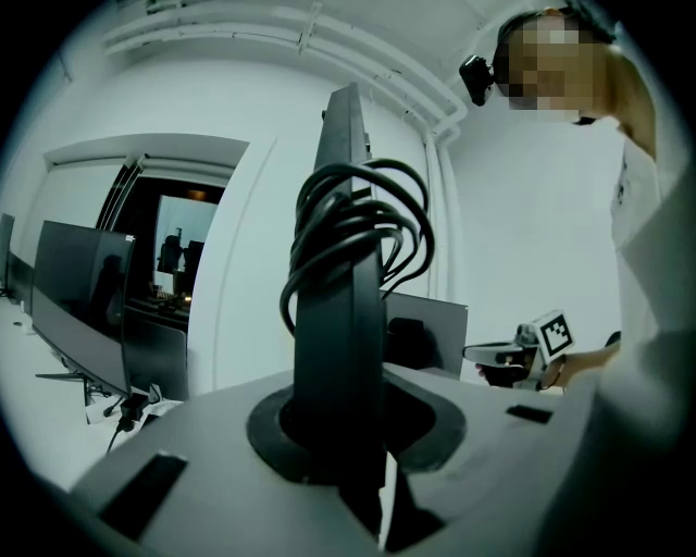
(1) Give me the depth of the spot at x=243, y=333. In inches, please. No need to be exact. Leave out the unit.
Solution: 20
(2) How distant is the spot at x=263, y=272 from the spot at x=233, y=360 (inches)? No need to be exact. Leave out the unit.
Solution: 13
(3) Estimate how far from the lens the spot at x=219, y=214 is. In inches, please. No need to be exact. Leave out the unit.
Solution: 19
